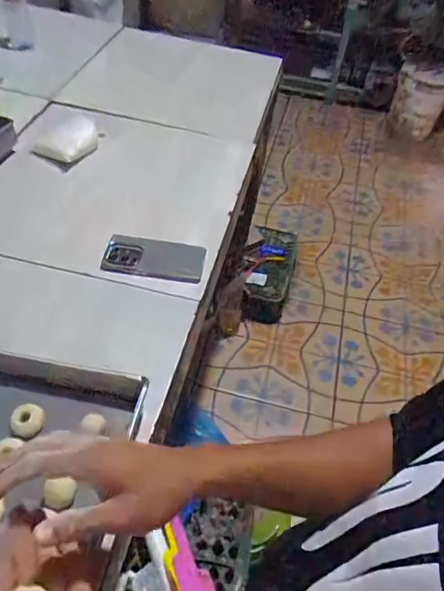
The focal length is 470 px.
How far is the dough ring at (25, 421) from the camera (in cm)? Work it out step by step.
Edges: (27, 403), (27, 439)
Actual size ≈ 4.3 cm
Size in pixels = 439 - 403 = 36 px
Distance from the camera = focal length · actual size / size in pixels = 470 · 4.3 / 36 = 56.1 cm
